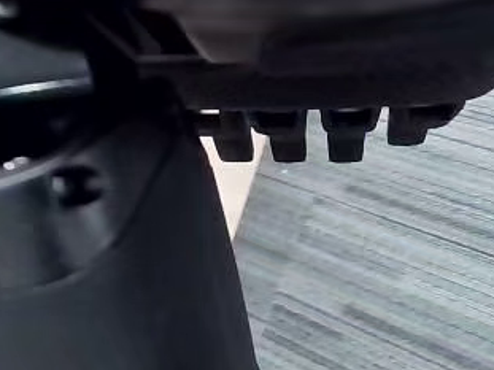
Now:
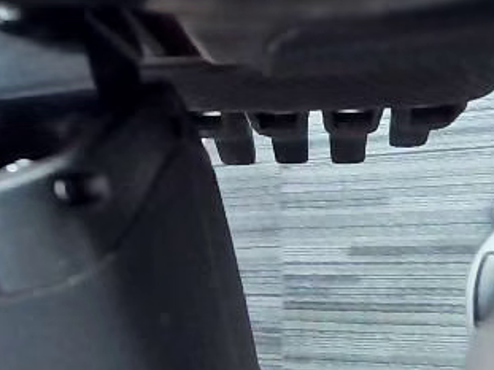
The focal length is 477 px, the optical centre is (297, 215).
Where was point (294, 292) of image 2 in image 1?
[278, 325]
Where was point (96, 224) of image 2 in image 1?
on the gripper
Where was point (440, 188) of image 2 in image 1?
[458, 287]
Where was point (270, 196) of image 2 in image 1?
[293, 223]
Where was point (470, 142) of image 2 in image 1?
out of view
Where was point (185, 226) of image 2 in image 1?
on the gripper
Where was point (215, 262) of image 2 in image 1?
on the gripper
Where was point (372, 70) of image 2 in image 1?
on the gripper
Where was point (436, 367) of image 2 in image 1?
out of view
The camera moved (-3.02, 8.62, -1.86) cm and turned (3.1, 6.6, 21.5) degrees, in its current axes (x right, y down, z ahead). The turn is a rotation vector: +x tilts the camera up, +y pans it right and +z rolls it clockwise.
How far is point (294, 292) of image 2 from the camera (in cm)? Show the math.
In image 1: (278, 325)
Lens distortion: small
Without the rotation = (278, 325) rotated by (-3.1, -6.6, -21.5) degrees = (271, 362)
Shift in y = 362 - 292 = 70 px
Pixels from centre = 362 - 215 = 147 px
Depth = (focal length × move down - pixels from centre × move ahead) / shift = (477 × 8.62 - 147 × (-1.86)) / 70 = (4111.74 - (-273.42)) / 70 = 4385.16 / 70 = 62.6 cm
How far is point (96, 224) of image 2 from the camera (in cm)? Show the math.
In image 1: it moves with the camera, so can't triangulate
Estimated depth ≈ 5.0 cm
